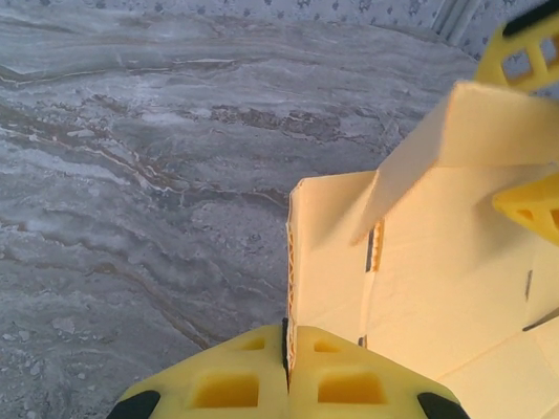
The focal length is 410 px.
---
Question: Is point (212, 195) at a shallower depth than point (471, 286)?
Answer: no

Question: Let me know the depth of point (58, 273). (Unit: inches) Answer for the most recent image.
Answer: 8.0 inches

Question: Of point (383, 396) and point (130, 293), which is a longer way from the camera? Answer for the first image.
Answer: point (130, 293)

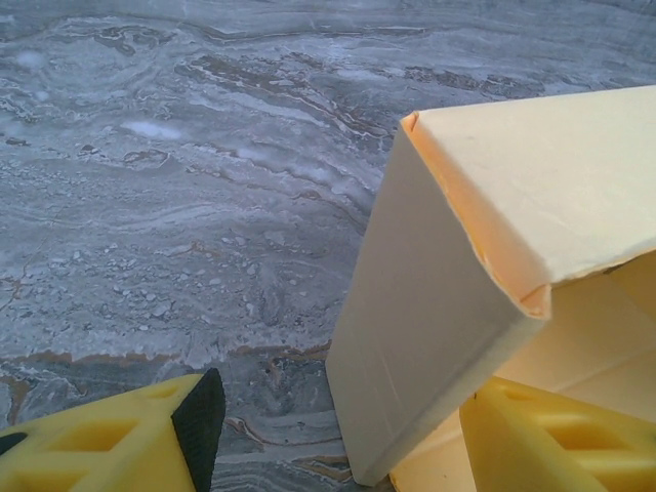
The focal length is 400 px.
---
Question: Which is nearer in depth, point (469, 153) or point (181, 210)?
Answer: point (469, 153)

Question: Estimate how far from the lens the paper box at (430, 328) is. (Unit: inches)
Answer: 2.8 inches

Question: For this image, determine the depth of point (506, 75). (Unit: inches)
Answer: 13.3 inches

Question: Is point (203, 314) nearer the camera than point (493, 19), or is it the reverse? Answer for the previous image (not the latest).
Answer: point (203, 314)

